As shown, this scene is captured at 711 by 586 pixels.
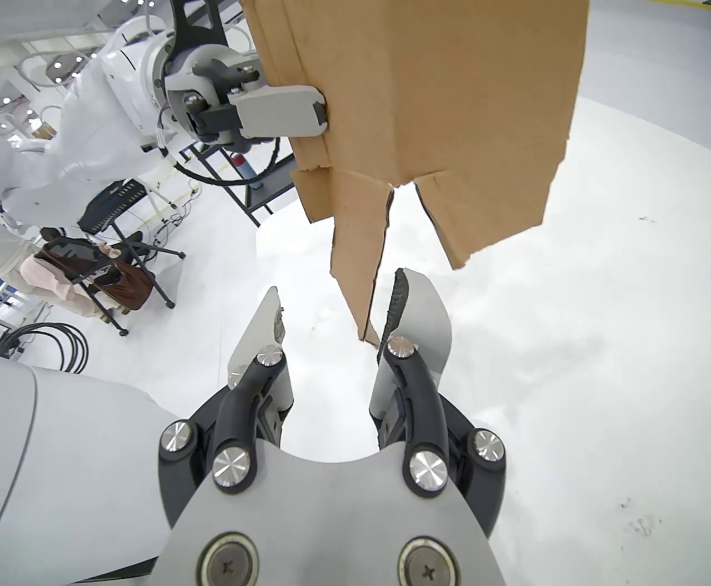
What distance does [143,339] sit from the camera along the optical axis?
65.66 inches

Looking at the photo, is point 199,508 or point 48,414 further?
point 48,414

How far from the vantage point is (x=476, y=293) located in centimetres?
27.7

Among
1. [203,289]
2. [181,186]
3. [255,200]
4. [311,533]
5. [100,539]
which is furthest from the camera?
[181,186]

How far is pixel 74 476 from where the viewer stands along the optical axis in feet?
0.695

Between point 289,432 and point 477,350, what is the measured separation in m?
0.212

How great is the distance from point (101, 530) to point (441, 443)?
0.318 m

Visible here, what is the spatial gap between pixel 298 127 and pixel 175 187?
3656 mm

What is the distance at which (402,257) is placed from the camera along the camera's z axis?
35.2 centimetres

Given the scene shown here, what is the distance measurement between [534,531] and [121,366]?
2073 millimetres

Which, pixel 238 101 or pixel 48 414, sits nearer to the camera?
pixel 238 101

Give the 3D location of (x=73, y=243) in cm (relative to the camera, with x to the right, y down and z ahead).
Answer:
(-157.8, -27.4, 158.2)

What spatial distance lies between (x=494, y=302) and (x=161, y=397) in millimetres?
1541

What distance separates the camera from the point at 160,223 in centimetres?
263.4

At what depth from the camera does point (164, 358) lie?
146.7 centimetres

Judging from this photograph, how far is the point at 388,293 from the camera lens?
0.330 metres

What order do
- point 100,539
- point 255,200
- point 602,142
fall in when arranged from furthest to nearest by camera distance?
point 255,200 > point 602,142 > point 100,539

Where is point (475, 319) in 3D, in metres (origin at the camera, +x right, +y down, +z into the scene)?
(0.142, 0.033, 0.264)

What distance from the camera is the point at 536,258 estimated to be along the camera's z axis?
26.6cm

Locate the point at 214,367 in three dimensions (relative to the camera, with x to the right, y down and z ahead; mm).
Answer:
(-568, 374, 1263)

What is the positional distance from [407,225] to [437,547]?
0.369 metres

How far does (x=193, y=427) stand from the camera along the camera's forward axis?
0.239 ft

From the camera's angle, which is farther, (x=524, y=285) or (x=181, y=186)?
(x=181, y=186)
